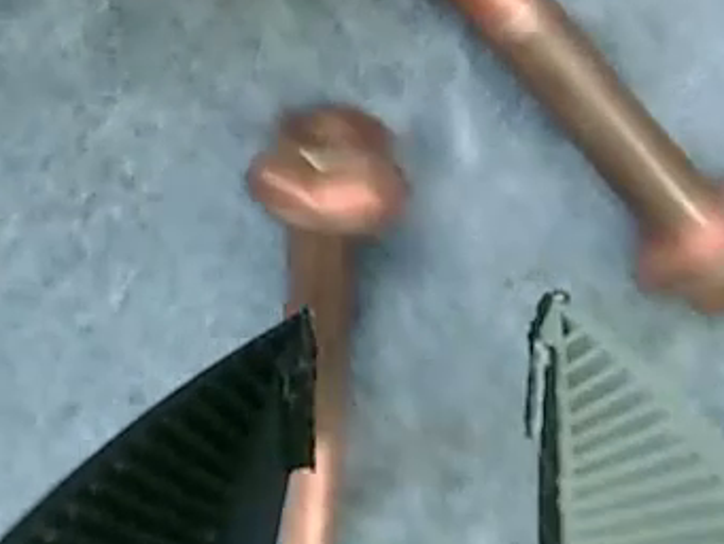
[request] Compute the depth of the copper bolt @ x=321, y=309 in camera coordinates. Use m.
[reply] Estimated at 0.137 meters.
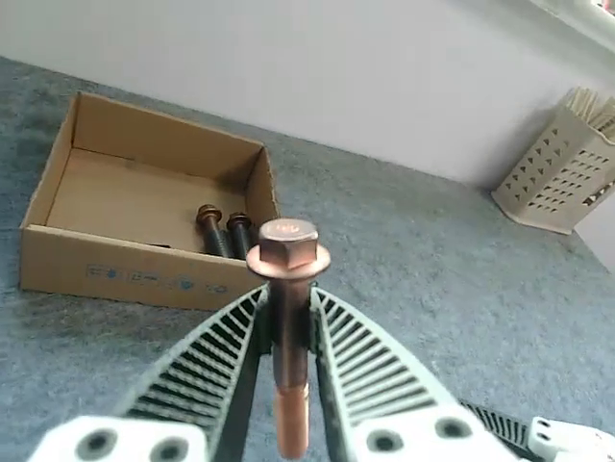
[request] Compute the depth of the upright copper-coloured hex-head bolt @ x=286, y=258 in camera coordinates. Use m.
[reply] Estimated at 0.096 meters.
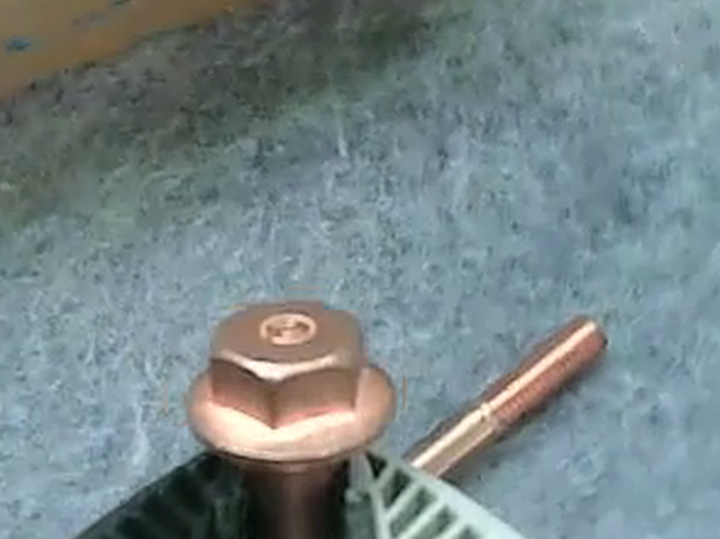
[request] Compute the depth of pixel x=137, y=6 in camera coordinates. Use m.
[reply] Estimated at 0.218 meters.
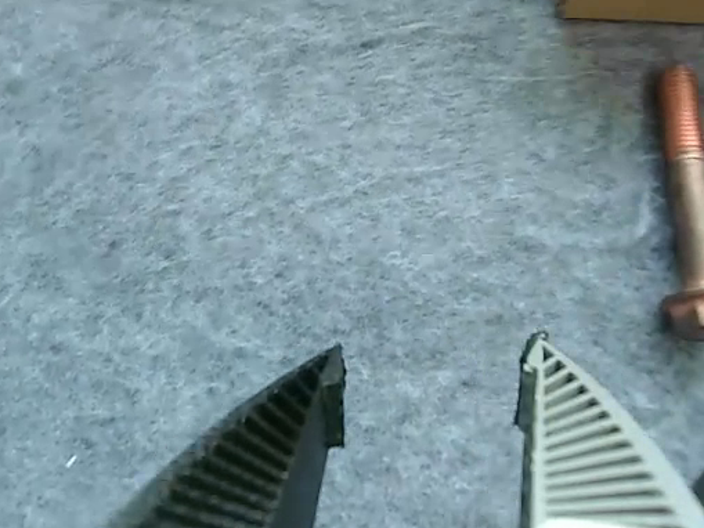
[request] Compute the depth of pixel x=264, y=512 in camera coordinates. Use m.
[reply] Estimated at 0.086 meters.
